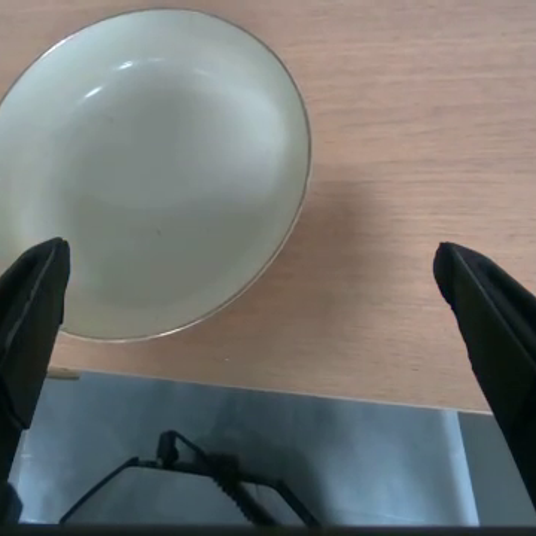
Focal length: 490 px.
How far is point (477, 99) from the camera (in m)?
0.205
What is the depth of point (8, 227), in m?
0.216
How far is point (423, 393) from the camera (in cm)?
17.2
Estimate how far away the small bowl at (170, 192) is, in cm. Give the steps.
Physical size ~ 13.8 cm
Edges: (20, 78), (267, 266)
Size in the image = sqrt((267 - 20)**2 + (266 - 78)**2) = 310 px
Distance from the camera = focal length * physical size / size in the image = 490 * 13.8 / 310 = 21.8 cm
